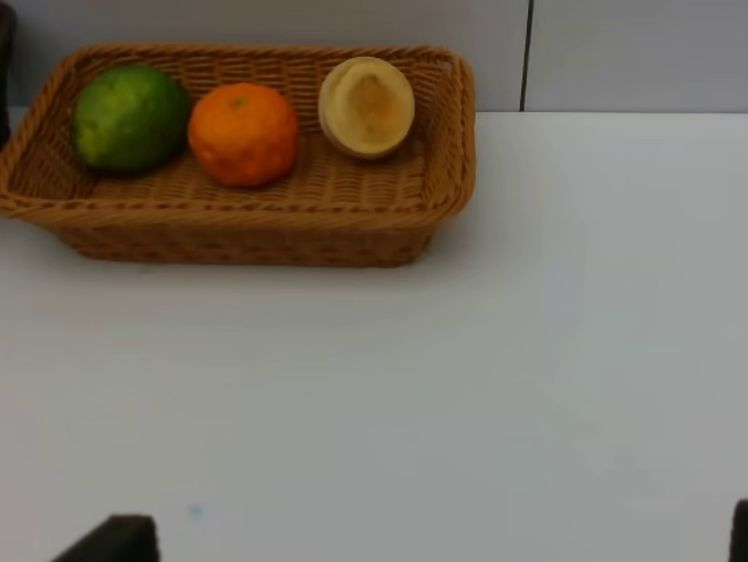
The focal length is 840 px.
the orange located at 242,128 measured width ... 8 cm
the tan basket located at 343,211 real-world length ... 32 cm
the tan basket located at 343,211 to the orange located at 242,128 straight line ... 12 cm
